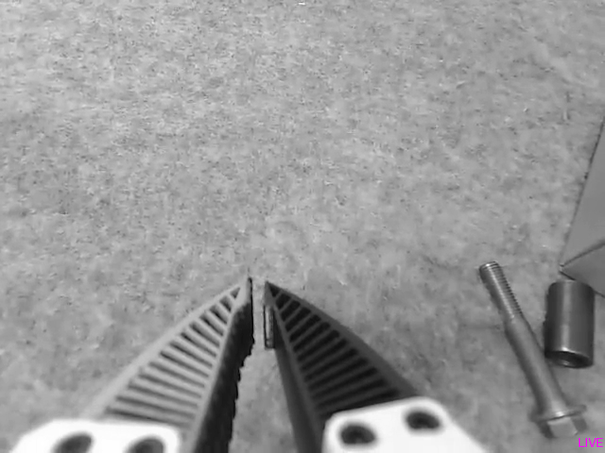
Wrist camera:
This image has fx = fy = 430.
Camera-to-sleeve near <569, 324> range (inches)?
6.9
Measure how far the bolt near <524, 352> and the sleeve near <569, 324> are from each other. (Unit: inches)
0.9
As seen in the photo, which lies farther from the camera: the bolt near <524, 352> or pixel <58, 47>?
pixel <58, 47>
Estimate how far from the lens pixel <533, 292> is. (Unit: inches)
7.9
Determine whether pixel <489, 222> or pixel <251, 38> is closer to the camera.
pixel <489, 222>
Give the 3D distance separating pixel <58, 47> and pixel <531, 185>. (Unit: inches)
10.3
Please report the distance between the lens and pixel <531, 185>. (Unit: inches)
8.8
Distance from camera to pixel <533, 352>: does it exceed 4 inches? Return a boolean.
True
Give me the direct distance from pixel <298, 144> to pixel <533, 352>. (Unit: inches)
5.5
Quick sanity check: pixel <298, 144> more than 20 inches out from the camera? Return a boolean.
False
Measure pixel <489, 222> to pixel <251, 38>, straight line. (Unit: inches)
6.5
